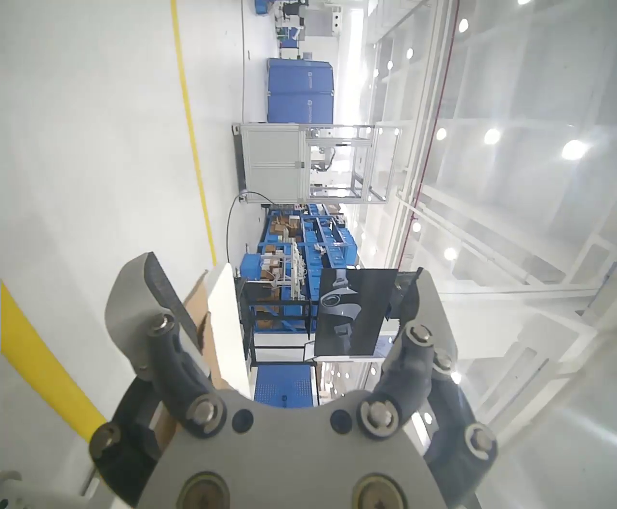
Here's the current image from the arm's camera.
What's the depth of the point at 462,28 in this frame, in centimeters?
408.1cm
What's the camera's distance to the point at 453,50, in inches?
173.5in
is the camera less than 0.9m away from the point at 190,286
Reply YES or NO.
NO
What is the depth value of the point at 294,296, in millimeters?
2991mm
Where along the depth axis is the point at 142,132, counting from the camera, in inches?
41.3in
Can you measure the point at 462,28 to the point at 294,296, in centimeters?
616.3cm
